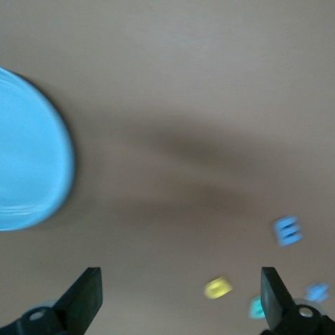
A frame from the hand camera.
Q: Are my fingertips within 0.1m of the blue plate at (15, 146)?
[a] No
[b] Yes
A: [a] No
